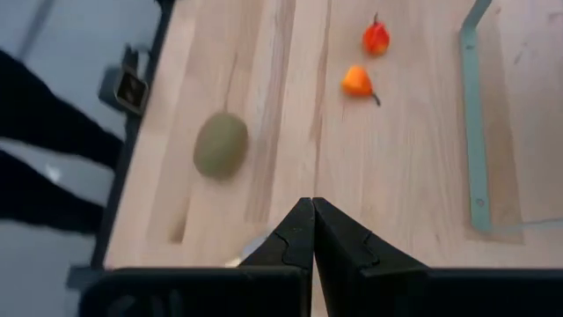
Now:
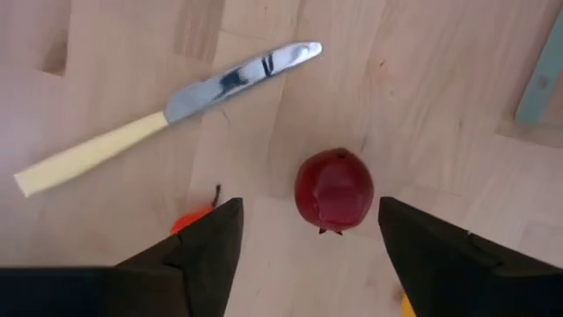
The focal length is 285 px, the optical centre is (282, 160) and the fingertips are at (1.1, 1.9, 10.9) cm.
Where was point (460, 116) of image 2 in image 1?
[434, 231]
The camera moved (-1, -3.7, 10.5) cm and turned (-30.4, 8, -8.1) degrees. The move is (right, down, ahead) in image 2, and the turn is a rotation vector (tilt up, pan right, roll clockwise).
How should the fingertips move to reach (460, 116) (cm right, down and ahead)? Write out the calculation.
Same point in image 1: (434, 231)
Lens distortion: small
Without the rotation = (434, 231) rotated by (30.4, -8, 8.1) degrees = (385, 94)
Disparity in x = 385 - 460 = -75 px
Pixels from centre = 385 - 282 = 103 px
Depth = (focal length * move right - pixels from centre * move ahead) / disparity = (285 * (-1) - 103 * 10.5) / (-75) = (-285 - 1081.5) / (-75) = -1366.5 / (-75) = 18.2 cm
Right of the camera ≈ 11.6 cm
Down from the camera ≈ -2.8 cm
From the fingertips = (right, down, depth) - fingertips = (11.6, -2.8, 18.2) - (1.1, 1.9, 10.9) = (10.5, -4.7, 7.3) cm
If I closed now, would that point be between the fingertips? no
